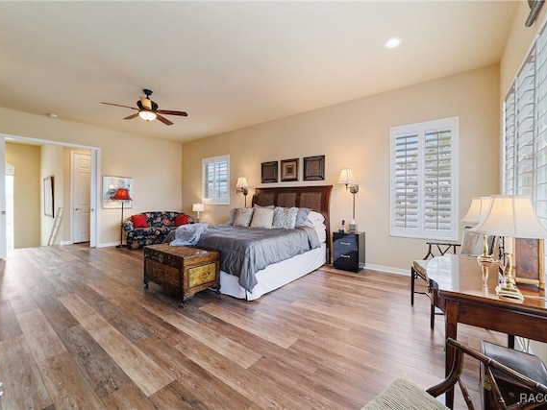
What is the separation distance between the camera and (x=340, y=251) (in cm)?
420

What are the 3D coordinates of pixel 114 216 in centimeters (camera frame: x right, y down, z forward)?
(-426, 31, 672)

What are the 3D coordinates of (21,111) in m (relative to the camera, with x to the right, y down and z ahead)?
(-5.23, -1.94, 5.29)

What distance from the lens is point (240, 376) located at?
175 centimetres

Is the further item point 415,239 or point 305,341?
point 415,239

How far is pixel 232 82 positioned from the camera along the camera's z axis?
3798mm

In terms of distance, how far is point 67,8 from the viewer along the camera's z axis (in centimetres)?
240

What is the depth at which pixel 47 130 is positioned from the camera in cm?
562

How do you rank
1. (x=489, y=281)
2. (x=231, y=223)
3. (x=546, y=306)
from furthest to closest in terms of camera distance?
(x=231, y=223), (x=489, y=281), (x=546, y=306)

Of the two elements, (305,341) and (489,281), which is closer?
(489,281)

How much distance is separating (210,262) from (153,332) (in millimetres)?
980

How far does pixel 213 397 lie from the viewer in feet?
5.14

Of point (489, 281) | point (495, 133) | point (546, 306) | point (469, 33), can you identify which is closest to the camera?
point (546, 306)

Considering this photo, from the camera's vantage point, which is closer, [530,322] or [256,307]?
[530,322]

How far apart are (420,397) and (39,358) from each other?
8.82ft

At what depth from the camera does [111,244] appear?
6.63 m

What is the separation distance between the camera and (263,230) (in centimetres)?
398

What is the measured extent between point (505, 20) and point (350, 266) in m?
3.57

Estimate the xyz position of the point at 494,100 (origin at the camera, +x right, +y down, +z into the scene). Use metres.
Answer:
(3.02, -1.43, 3.17)

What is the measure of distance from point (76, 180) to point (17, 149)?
2424mm

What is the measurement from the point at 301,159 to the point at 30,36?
4.16 m

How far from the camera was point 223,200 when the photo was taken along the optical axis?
22.2 feet

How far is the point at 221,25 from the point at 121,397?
10.8ft
